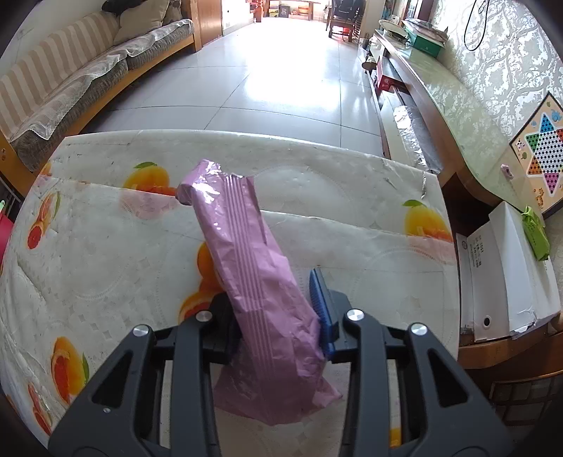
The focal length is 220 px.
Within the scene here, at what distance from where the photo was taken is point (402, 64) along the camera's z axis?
0.57m

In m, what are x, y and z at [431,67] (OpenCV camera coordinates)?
(0.687, -0.693, 0.607)

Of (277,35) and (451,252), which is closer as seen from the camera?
(451,252)

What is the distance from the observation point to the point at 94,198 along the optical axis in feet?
0.48

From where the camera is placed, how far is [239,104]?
95.6 cm

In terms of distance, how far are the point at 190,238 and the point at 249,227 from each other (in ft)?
0.23

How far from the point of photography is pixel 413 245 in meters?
0.14

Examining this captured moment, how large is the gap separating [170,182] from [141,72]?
59.91 inches

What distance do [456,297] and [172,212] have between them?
0.23 m

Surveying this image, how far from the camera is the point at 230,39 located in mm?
1702

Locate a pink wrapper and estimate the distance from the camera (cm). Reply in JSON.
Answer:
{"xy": [253, 281], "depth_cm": 7.8}

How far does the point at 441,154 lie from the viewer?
390mm

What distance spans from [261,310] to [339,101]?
1.23 m

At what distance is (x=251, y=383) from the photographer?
0.253 feet

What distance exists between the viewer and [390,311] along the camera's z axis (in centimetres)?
11.6

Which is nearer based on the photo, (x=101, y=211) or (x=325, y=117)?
(x=101, y=211)

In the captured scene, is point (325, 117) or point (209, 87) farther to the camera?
point (209, 87)

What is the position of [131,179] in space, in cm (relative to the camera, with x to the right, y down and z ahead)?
(-13.4, -3.7, 15.9)
